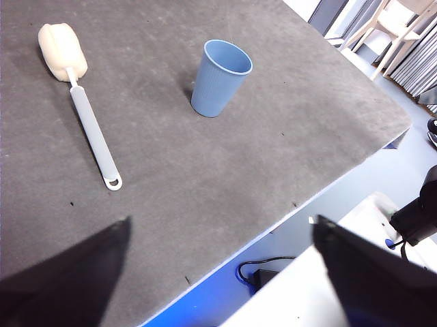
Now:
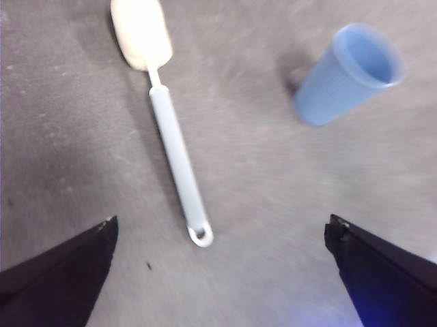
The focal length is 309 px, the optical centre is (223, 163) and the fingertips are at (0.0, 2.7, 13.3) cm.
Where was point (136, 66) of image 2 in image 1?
[60, 77]
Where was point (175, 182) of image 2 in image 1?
[92, 149]
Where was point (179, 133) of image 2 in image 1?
[94, 117]
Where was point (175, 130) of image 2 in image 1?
[91, 114]
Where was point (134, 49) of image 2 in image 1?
[57, 62]
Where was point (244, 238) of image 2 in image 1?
[151, 186]
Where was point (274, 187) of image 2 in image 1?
[176, 154]
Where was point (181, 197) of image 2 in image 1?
[98, 158]
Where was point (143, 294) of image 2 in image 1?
[67, 221]
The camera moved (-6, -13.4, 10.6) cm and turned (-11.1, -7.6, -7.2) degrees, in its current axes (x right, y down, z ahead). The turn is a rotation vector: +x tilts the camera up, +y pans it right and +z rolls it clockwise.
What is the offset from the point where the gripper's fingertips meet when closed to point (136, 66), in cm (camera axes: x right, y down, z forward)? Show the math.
Same point in image 1: (60, 77)
Lens distortion: small
With the camera's turn undone = (60, 77) rotated by (11.1, 7.6, 7.2) degrees = (114, -3)
Shift in y = -3 - 66 = -69 px
Pixels from centre = -3 - 163 = -166 px
Depth = (focal length × move down - pixels from centre × move ahead) / shift = (309 × (-13.4) - (-166) × 10.6) / (-69) = (-4140.6 - (-1759.6)) / (-69) = -2381 / (-69) = 34.5 cm
Right of the camera = (x - centre x) × depth / focal length = (136 - 223) × 34.5 / 309 = -9.7 cm
Down from the camera = (y - centre y) × depth / focal length = (66 - 163) × 34.5 / 309 = -10.8 cm
From the fingertips = (right, down, depth) - fingertips = (-9.7, -10.8, 34.5) - (0.0, 2.7, 13.3) = (-9.7, -13.5, 21.2) cm
Between the fingers? no
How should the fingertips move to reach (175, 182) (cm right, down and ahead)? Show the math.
Same point in image 1: (92, 149)
Lens distortion: small
With the camera's turn undone = (92, 149) rotated by (11.1, 7.6, 7.2) degrees = (141, 76)
Shift in y = 76 - 182 = -106 px
Pixels from centre = 76 - 163 = -87 px
Depth = (focal length × move down - pixels from centre × move ahead) / shift = (309 × (-13.4) - (-87) × 10.6) / (-106) = (-4140.6 - (-922.2)) / (-106) = -3218.4 / (-106) = 30.4 cm
Right of the camera = (x - centre x) × depth / focal length = (175 - 223) × 30.4 / 309 = -4.7 cm
Down from the camera = (y - centre y) × depth / focal length = (182 - 163) × 30.4 / 309 = 1.9 cm
From the fingertips = (right, down, depth) - fingertips = (-4.7, 1.9, 30.4) - (0.0, 2.7, 13.3) = (-4.7, -0.8, 17.1) cm
Between the fingers? no
